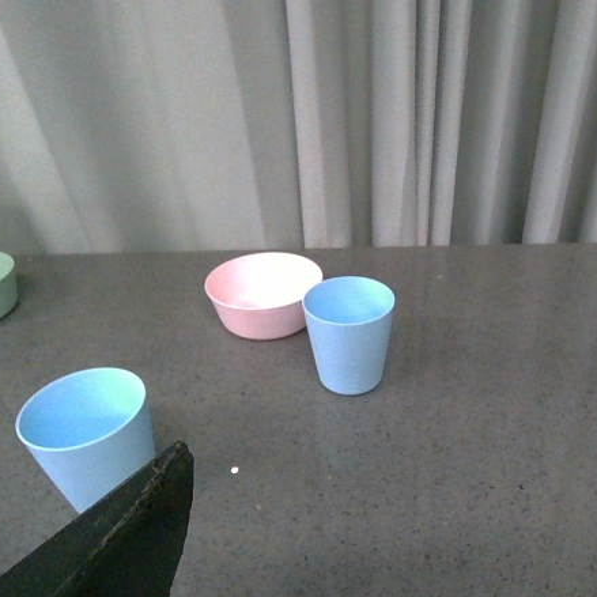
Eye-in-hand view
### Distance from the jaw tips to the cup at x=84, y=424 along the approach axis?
roughly 219 millimetres

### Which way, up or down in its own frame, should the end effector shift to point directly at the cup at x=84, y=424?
down

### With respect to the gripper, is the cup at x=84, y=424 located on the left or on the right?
left

